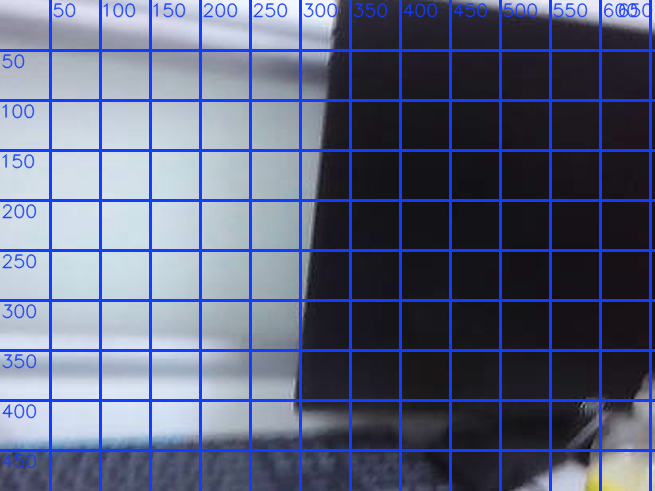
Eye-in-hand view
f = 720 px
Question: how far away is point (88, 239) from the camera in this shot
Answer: 59.3 cm

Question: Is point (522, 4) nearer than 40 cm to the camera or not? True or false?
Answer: False

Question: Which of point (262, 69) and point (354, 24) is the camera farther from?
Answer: Point (262, 69)

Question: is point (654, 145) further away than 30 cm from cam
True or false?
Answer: True

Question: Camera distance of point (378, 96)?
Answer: 53.5 cm

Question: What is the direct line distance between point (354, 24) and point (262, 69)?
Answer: 11.1 cm

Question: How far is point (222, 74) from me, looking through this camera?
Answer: 59.6 cm

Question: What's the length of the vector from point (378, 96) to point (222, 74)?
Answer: 14.0 cm

